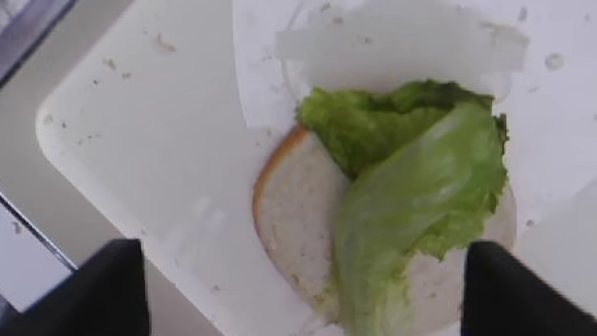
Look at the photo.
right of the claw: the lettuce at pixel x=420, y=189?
yes

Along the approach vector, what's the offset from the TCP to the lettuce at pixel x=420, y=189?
7.0 centimeters

